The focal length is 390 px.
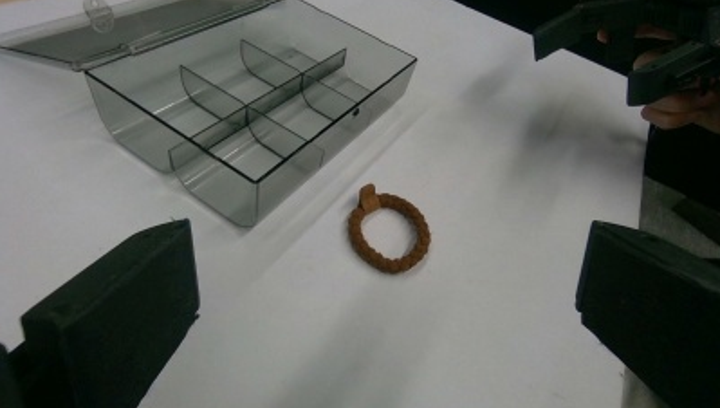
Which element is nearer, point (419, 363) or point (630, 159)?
point (419, 363)

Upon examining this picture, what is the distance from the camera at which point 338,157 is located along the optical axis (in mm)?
271

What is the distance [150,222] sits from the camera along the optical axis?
0.20 meters

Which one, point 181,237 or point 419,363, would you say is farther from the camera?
point 419,363

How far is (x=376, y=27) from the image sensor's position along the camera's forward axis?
1.364 ft

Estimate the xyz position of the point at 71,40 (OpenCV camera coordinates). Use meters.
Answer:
(-0.209, -0.118, 0.275)

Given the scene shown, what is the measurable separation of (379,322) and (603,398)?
0.12 m

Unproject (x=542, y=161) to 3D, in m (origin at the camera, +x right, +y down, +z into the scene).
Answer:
(0.150, -0.035, 0.324)

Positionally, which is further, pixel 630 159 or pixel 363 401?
pixel 630 159

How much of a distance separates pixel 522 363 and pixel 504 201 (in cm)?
11.7

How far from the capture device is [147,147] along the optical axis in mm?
215

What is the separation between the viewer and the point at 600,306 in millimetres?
73

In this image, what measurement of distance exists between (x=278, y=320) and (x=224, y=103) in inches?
5.88

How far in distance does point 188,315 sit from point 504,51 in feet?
1.52

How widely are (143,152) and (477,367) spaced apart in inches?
8.53

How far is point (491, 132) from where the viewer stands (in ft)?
1.09

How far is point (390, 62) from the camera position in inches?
12.09

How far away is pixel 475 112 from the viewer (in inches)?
13.75

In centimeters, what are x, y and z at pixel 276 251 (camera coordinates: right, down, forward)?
(-4.5, 2.6, 21.1)

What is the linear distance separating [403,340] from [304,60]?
9.95 inches

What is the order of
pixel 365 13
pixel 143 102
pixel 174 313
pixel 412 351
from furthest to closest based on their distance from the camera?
pixel 365 13 > pixel 143 102 > pixel 412 351 > pixel 174 313

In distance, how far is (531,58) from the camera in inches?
17.82

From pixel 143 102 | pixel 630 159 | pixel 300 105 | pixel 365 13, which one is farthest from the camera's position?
pixel 365 13
